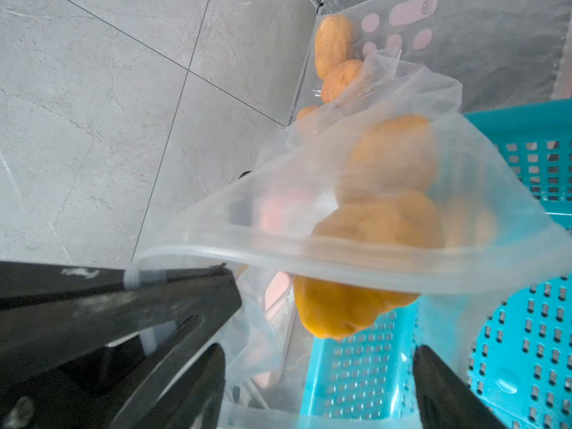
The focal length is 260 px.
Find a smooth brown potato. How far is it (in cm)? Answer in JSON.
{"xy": [334, 36], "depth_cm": 38.5}
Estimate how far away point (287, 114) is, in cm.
59.9
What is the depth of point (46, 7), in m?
0.334
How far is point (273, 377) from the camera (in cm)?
39.1
